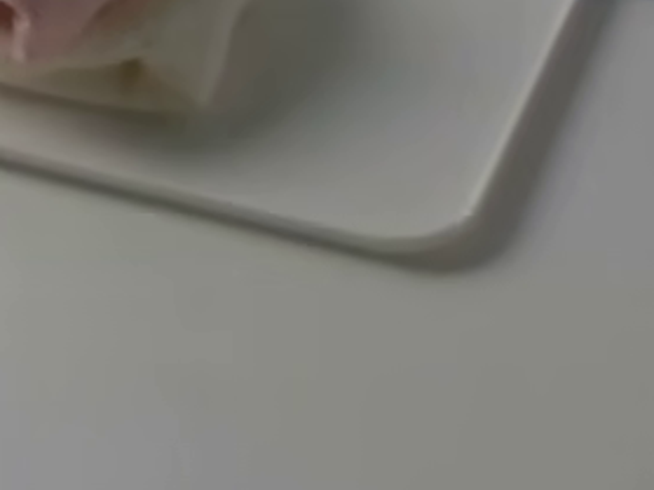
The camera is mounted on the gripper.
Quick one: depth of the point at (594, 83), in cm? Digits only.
62.7
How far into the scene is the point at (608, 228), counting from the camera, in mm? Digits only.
559
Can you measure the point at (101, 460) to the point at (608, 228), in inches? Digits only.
8.6
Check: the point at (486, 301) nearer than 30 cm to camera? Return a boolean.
False
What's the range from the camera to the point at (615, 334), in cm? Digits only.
51.7
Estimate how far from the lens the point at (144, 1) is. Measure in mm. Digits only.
597
